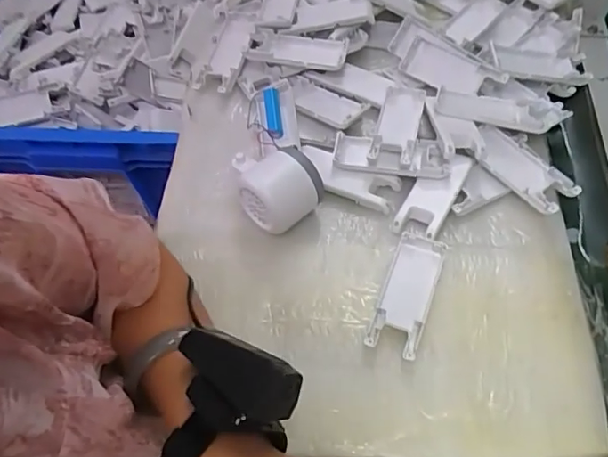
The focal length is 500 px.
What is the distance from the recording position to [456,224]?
425mm

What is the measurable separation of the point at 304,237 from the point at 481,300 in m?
0.153

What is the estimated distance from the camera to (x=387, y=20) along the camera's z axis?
565 mm

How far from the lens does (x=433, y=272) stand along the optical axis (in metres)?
0.398

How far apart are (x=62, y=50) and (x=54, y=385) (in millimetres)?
613

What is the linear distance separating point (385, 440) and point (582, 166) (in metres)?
0.309

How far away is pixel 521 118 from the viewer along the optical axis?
18.01 inches

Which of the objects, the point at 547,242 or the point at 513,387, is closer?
the point at 513,387

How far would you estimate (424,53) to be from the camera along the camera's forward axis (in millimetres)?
522

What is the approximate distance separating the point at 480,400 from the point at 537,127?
0.252 metres

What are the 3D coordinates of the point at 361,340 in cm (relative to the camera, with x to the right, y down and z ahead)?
(4.4, 8.5, 37.4)

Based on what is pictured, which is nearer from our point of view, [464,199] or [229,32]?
[464,199]

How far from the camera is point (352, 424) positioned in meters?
0.343

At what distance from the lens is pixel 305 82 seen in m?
0.527

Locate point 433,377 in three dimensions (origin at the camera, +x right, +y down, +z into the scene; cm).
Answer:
(9.5, 10.8, 35.6)

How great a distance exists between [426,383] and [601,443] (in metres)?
0.124

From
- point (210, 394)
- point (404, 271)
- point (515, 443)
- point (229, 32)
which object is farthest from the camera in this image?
point (229, 32)

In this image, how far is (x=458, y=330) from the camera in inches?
14.65

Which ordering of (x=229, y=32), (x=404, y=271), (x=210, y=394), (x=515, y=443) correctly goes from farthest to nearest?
(x=229, y=32), (x=404, y=271), (x=515, y=443), (x=210, y=394)

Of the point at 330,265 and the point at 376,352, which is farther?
the point at 330,265

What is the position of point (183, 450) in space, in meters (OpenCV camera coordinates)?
(-0.064, 0.119, 0.265)

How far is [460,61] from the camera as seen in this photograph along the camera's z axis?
19.81 inches

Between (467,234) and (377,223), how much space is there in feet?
0.253
